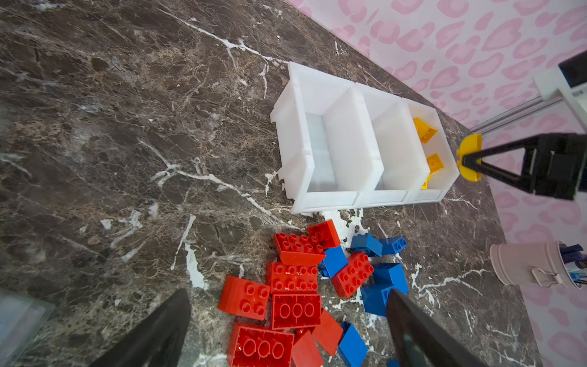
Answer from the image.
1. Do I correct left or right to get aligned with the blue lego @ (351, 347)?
Right.
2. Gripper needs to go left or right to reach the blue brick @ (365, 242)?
Right.
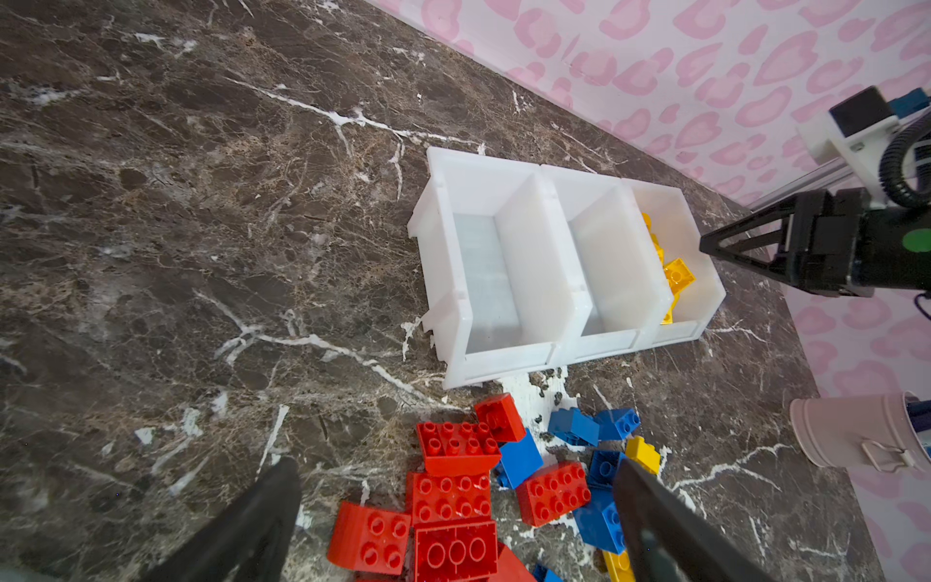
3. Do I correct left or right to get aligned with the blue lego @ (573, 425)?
Right.
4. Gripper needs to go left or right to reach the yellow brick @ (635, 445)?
Right.
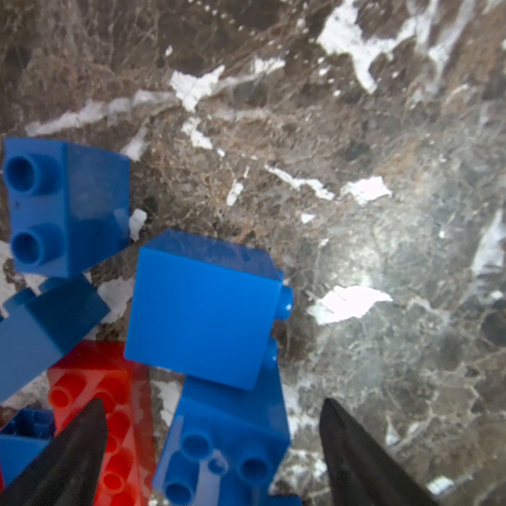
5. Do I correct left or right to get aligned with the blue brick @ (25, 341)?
Left.
